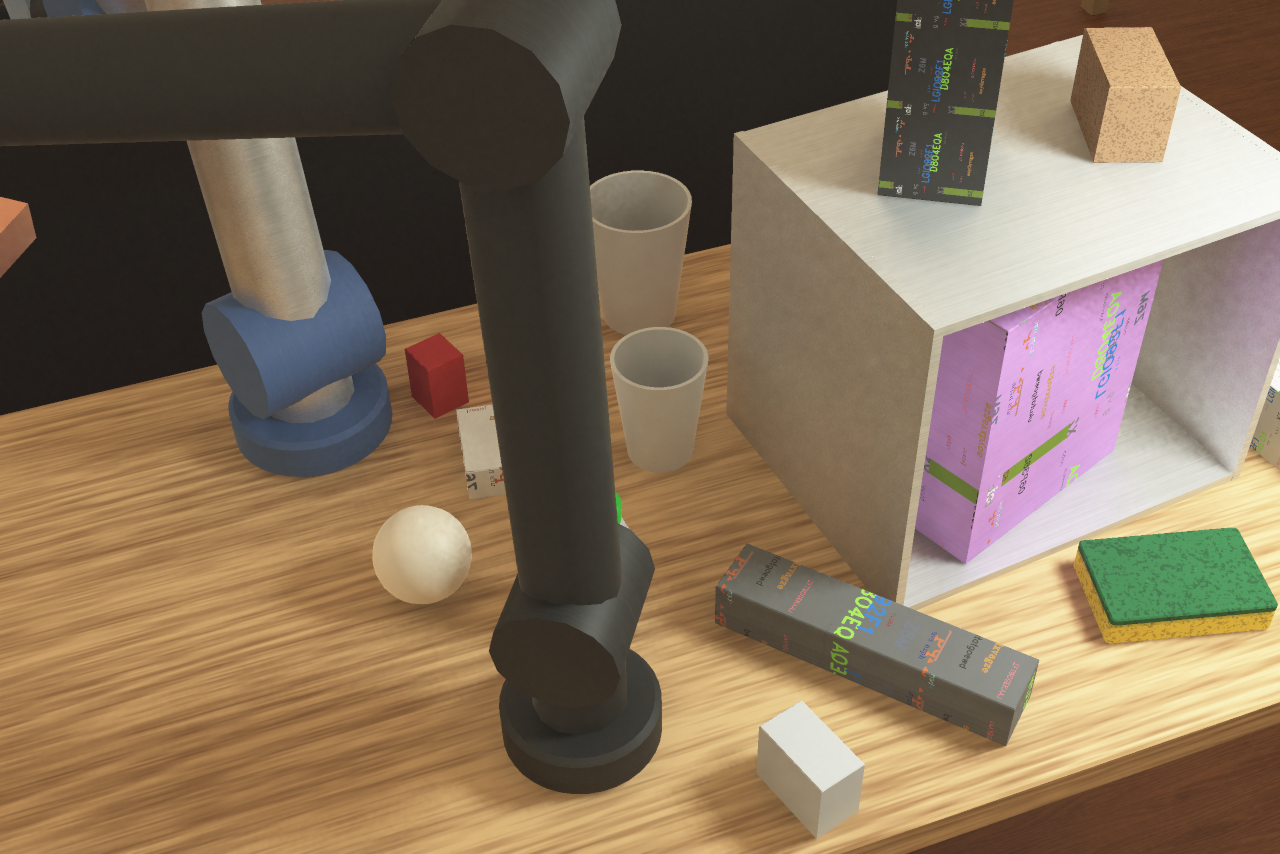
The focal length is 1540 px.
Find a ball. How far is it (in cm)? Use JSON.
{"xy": [422, 554], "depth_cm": 101.2}
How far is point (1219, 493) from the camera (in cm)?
112.1
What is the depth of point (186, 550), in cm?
109.7
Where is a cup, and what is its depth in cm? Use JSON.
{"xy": [639, 256], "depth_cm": 119.9}
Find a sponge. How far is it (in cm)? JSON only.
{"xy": [1174, 585], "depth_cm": 102.4}
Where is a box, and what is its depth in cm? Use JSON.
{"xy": [876, 643], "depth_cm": 97.5}
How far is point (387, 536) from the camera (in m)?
1.02
